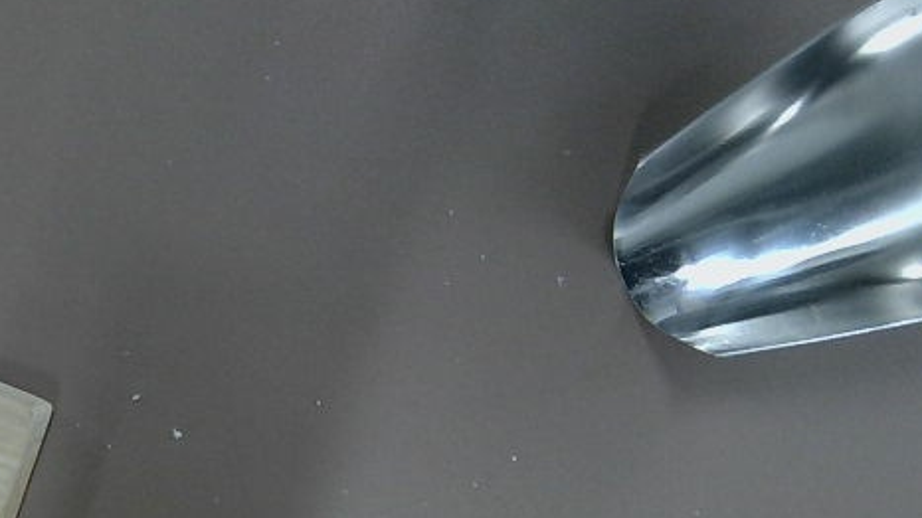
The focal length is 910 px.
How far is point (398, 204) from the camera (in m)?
0.313
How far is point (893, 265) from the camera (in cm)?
29.0
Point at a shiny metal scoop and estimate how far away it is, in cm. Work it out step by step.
Pixel: (812, 210)
Edges: (787, 60), (840, 336)
Apparent span = √((840 - 787)² + (336 - 60)²) = 281 px
Physical span ≈ 9.0 cm
Depth = focal length · physical span / apparent span = 910 · 9.0 / 281 = 29.1 cm
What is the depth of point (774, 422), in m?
0.310
